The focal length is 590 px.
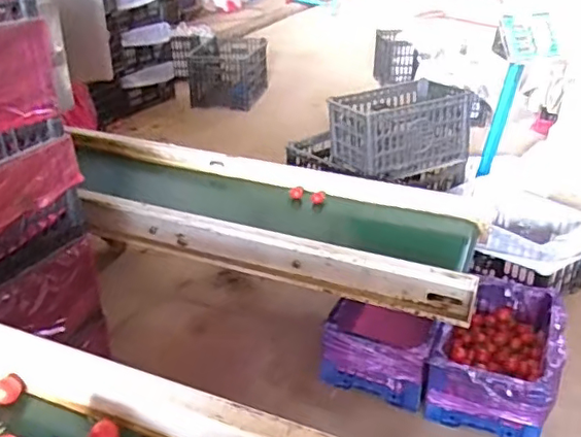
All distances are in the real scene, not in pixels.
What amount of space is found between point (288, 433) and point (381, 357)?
0.786 m

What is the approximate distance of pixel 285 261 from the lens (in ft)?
4.384

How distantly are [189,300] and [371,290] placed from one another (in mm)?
618

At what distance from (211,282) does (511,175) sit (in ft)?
4.467

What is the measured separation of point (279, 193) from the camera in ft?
5.265

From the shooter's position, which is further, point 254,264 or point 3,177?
point 254,264

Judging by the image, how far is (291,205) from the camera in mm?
1583

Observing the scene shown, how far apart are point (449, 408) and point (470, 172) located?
129.7 centimetres

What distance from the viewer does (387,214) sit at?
1.498m

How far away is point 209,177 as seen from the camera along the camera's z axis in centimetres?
179.0

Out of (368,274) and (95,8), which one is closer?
(368,274)

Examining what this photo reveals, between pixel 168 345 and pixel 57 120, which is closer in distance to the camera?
pixel 57 120

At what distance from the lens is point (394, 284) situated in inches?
49.09

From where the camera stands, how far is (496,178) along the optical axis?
94.97 inches

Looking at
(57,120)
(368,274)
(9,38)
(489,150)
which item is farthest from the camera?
(489,150)

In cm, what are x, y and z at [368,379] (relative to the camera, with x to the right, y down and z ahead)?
(17.9, 37.2, 135.4)

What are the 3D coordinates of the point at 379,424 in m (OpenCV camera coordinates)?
(0.200, 0.462, 1.319)

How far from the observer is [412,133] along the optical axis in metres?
1.709

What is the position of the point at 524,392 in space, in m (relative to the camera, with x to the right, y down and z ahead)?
(0.464, 0.344, 1.163)

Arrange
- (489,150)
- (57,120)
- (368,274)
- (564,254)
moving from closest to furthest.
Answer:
(57,120) < (368,274) < (564,254) < (489,150)

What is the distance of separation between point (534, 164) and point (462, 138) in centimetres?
91.1

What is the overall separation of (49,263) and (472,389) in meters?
0.878

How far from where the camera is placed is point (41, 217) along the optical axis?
3.547ft
